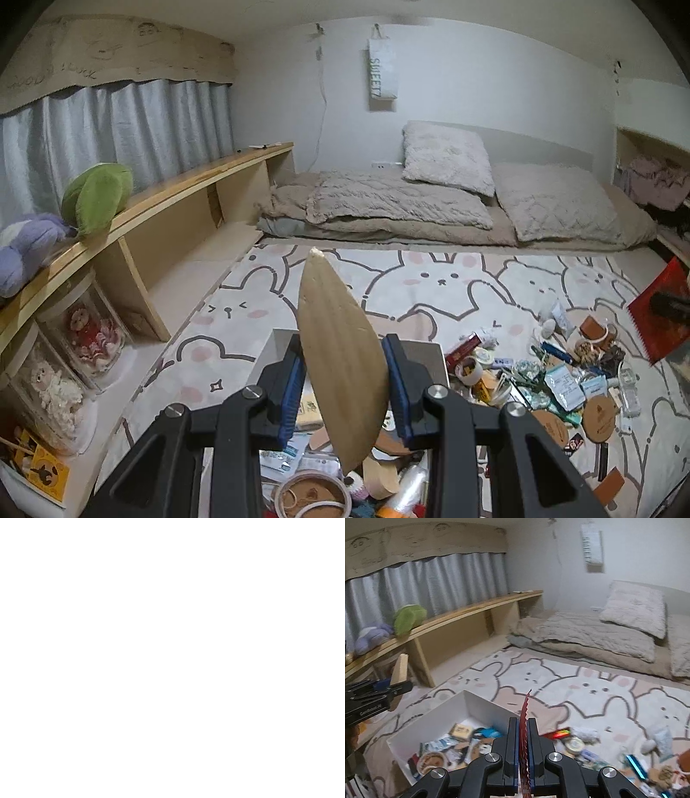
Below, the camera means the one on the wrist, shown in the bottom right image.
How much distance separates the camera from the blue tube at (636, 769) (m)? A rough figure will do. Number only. 0.28
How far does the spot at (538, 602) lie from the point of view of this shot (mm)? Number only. 1405
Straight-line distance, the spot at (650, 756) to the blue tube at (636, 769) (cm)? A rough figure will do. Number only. 9
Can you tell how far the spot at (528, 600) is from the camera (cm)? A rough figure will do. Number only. 143
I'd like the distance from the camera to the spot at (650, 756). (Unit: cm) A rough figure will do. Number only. 32
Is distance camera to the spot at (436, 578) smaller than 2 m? Yes
